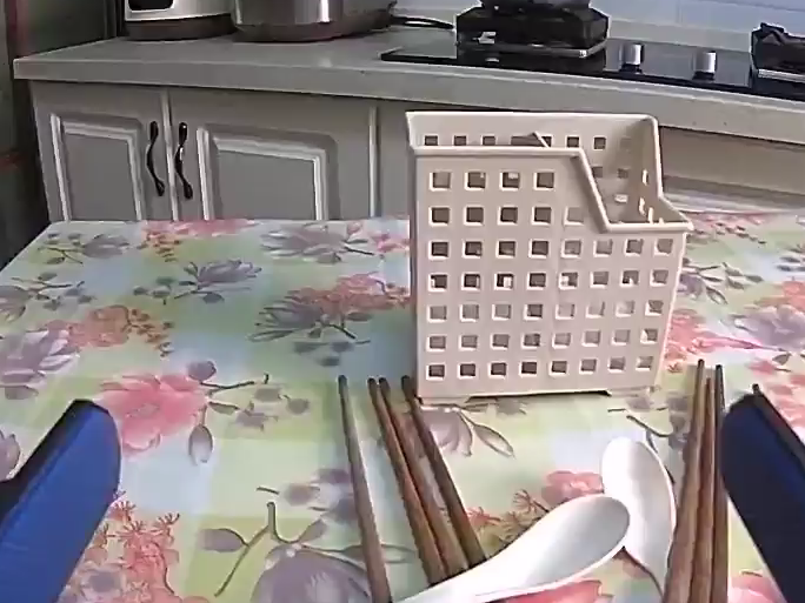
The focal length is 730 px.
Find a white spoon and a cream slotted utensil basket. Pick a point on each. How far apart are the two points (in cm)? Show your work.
White spoon: pixel (584, 530), depth: about 28.2 cm
Cream slotted utensil basket: pixel (544, 228), depth: about 36.1 cm
Gap across the image: about 12.7 cm
Depth gap = 36.1 - 28.2 = 7.9 cm
Total distance = sqrt(gap across the image^2 + depth gap^2) = sqrt(12.7^2 + 7.9^2) = 15.0 cm
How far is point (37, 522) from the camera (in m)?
0.08
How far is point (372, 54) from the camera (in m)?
1.08
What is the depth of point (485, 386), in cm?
39.2
